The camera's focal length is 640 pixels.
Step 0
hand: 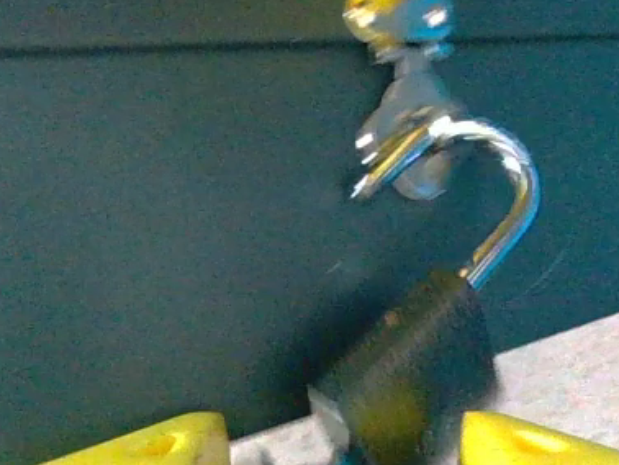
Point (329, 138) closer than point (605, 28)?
yes
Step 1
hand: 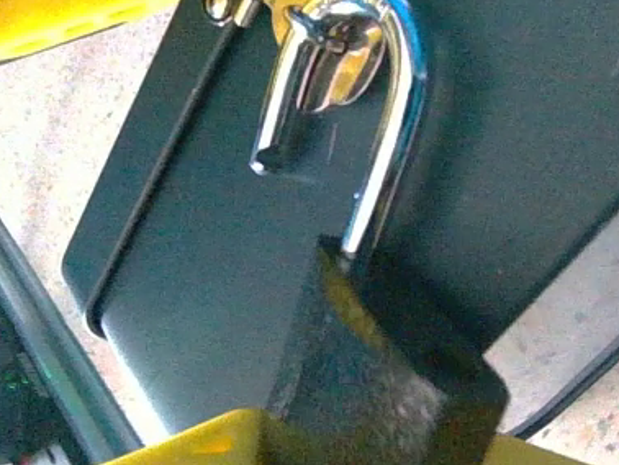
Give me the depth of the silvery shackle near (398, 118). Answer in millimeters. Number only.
72
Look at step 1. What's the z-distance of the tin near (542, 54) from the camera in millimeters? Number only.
65
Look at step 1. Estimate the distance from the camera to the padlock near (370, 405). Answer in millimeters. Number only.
61
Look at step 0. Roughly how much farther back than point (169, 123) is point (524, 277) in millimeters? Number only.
32
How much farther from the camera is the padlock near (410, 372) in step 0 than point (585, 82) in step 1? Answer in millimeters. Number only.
34
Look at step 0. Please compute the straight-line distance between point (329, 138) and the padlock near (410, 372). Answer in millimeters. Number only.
41
